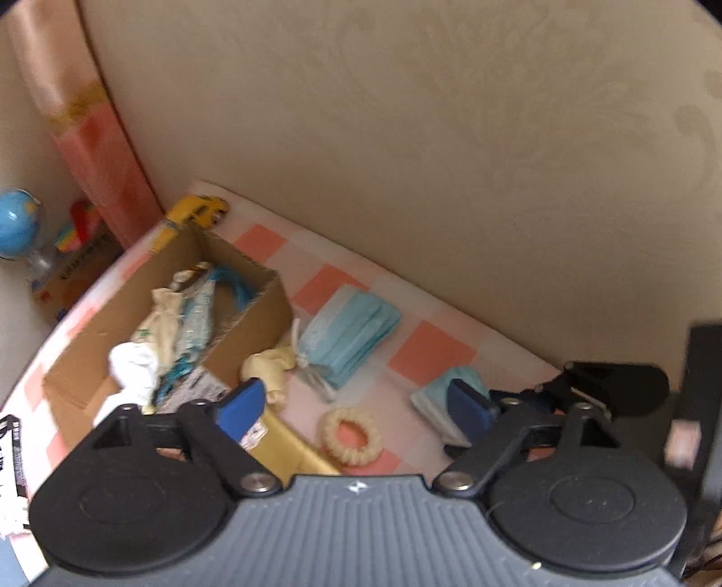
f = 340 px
**How far from the camera would you say the spot at <270, 108> is? Measure in centimetres. Return JSON.**
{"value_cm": 27.0}

**Estimate the distance between the camera and the spot at <132, 292>. Measure in centimetres. Return JSON.**
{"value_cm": 27.2}

**Camera distance of the spot at <626, 161>? Measure in centimetres. Return JSON.**
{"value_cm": 12.2}

**How far is the spot at <442, 92> from the spot at <88, 239>? Measure in centimetres. Return JSON.**
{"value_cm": 99.2}

**ok so the spot at <88, 239> and the spot at <152, 327>, which one is further away from the camera in this shot
Return JSON.**
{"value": "spot at <88, 239>"}

**What depth does the camera see the spot at <442, 92> at? Measure in centimetres. Return JSON.**
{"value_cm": 16.9}

**Is the spot at <598, 334> at less than 14 centimetres from the camera? Return JSON.**
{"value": false}

**The spot at <270, 108> to the spot at <132, 292>, how far? Measure in centimetres. Return JSON.**
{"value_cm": 21.8}

